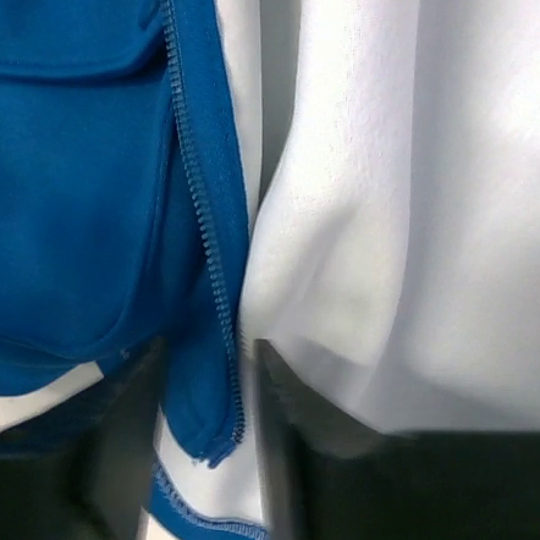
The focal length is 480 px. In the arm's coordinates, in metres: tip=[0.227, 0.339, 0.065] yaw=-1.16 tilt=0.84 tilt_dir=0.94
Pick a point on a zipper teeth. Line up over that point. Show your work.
Zipper teeth: pixel (204, 220)
Going straight down, the gripper lands at: (224, 343)
Gap right in the image ≈ 0.001 m
Gap up in the image ≈ 0.040 m
Image right, in the arm's axes = (cos(yaw), sin(yaw)) = (cos(-1.16), sin(-1.16)) = (0.399, -0.917)
Image up, in the arm's axes = (-sin(yaw), cos(yaw)) = (0.917, 0.399)
Move = gap right × image right + gap up × image up = 0.001 × (0.399, -0.917) + 0.040 × (0.917, 0.399) = (0.037, 0.015) m
Target = tip + move = (0.227, 0.339) + (0.037, 0.015) = (0.264, 0.354) m
Distance to move = √(0.037² + 0.015²) = 0.040 m
Lined up before the move (within 0.02 m)? 0.040 ≥ 0.02, so no
